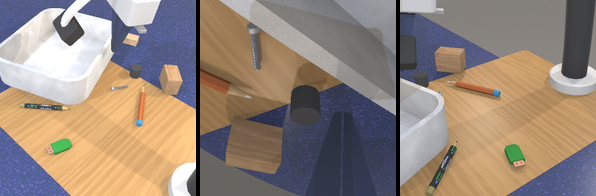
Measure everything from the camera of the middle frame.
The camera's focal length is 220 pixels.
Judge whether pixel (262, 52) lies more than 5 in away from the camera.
yes

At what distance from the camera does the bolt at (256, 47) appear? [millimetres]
150 mm

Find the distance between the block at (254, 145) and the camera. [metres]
0.210 m

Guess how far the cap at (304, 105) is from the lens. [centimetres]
17.0 cm

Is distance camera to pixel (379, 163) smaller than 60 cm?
yes

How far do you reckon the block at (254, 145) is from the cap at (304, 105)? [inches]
2.9 in

